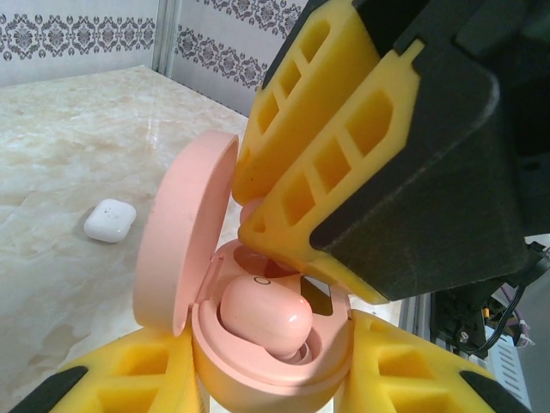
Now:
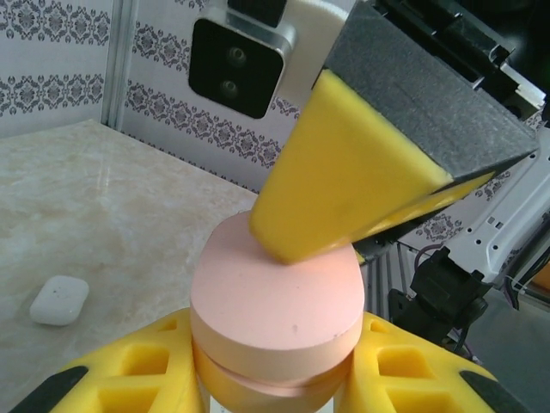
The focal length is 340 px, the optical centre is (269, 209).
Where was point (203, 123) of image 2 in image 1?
[251, 71]
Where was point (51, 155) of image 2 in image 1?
[105, 95]
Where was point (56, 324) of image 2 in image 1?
[106, 241]
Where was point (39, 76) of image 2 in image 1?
[94, 17]
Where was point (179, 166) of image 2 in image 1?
[225, 113]
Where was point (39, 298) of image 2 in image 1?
[92, 216]
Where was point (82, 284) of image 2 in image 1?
[130, 208]
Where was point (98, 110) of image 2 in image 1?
[149, 56]
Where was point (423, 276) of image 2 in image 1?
hidden
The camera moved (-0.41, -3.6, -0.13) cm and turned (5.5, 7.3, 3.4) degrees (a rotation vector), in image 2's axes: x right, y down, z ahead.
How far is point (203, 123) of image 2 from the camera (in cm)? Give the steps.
Match in image 1: (251, 71)
Lens distortion: small
Corrected for the turn = (251, 71) rotated by (-5.5, -7.3, -3.4) degrees = (201, 108)
Parallax in y = 108 - 123 = -15 px
Pixels from centre = 108 - 209 = -101 px
Depth = (focal length · move down - pixels from centre · move ahead) / parallax = (340 · (-3.6) - (-101) · (-0.13)) / (-15) = (-1224 - 13.13) / (-15) = -1237.13 / (-15) = 82.5 cm
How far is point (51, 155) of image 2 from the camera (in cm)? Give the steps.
Match in image 1: (105, 95)
Lens distortion: small
Corrected for the turn = (105, 95) rotated by (-5.5, -7.3, -3.4) degrees = (47, 135)
Parallax in y = 135 - 155 = -20 px
Pixels from centre = 135 - 209 = -74 px
Depth = (focal length · move down - pixels from centre · move ahead) / parallax = (340 · (-3.6) - (-74) · (-0.13)) / (-20) = (-1224 - 9.62) / (-20) = -1233.62 / (-20) = 61.7 cm
